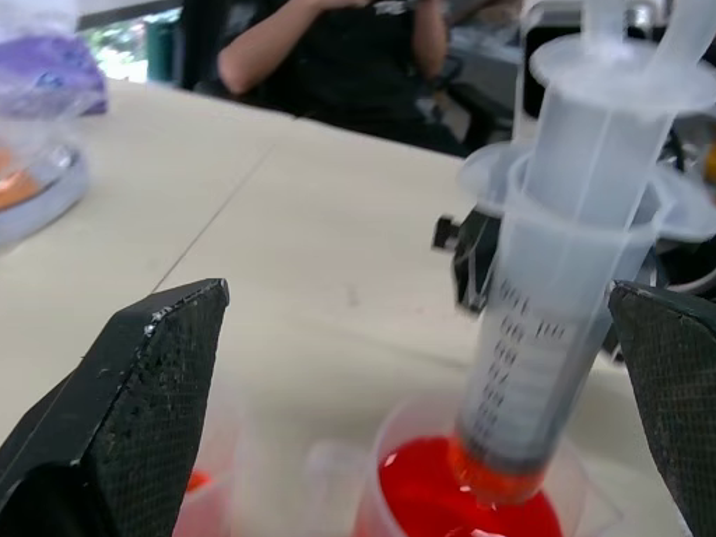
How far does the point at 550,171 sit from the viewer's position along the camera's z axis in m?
0.135

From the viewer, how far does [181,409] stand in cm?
7.9

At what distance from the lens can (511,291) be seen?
155 millimetres

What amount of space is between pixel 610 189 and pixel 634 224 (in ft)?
0.045

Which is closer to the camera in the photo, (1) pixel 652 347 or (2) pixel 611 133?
(1) pixel 652 347

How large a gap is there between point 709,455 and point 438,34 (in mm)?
1147

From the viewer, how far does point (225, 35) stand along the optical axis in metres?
1.032

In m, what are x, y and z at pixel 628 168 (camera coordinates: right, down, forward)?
(0.063, -0.023, 0.126)

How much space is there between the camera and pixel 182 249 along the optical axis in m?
0.462

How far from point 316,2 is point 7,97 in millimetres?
633

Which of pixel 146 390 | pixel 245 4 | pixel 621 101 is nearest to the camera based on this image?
pixel 146 390

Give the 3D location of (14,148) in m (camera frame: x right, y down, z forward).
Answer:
(-0.272, -0.095, 0.435)

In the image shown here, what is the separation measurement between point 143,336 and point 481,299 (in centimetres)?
11.8

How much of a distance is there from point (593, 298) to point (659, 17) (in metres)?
0.102

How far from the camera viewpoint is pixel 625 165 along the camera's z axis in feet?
0.412

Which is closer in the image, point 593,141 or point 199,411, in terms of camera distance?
point 199,411

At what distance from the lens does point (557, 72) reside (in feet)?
0.411

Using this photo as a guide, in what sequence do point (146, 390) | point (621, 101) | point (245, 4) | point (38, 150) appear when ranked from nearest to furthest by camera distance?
point (146, 390) → point (621, 101) → point (38, 150) → point (245, 4)

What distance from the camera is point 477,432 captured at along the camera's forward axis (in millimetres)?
185

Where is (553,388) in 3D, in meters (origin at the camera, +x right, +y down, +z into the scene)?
(0.059, 0.036, 0.164)

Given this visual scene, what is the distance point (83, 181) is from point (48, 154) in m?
0.039

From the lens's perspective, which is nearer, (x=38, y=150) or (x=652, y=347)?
(x=652, y=347)

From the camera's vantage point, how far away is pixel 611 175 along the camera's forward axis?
0.419ft
